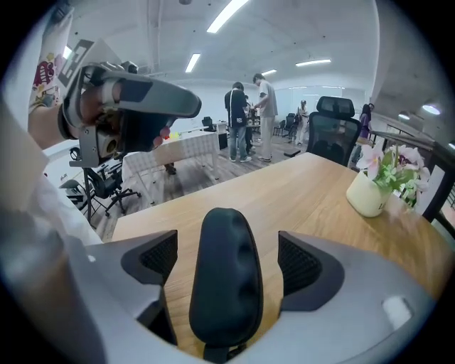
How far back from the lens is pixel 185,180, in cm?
206.3 cm.
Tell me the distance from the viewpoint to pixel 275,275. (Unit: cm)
It's 10.8 cm away.
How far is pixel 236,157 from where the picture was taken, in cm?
Close to 268.6 cm.
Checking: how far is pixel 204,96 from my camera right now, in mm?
Somewhere near 4413 mm.
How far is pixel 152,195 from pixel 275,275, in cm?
approx 214.4 cm
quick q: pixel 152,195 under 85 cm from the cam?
no
